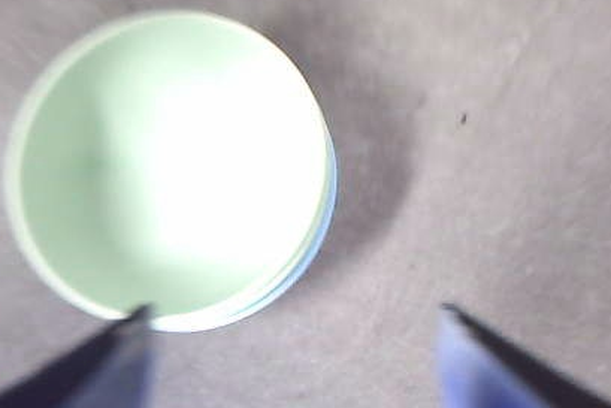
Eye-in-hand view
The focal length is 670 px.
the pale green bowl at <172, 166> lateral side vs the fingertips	Left.
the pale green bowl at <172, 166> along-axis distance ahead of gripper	22.1 cm.
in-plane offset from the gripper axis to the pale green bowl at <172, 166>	6.6 cm to the left and 4.5 cm down.
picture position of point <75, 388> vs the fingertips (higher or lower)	Lower.
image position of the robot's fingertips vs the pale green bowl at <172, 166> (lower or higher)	Lower.
